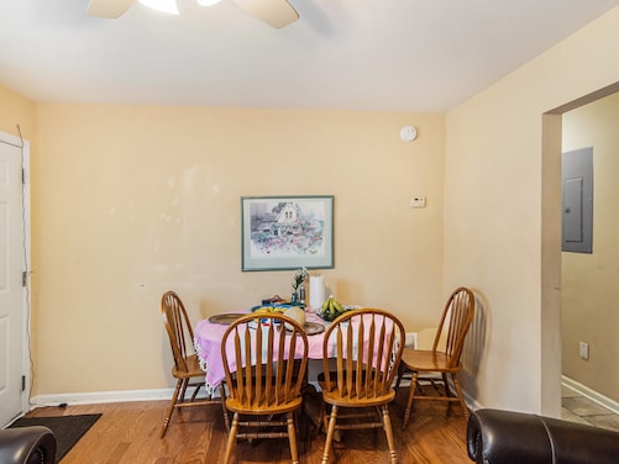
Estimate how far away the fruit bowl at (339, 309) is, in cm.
271.4
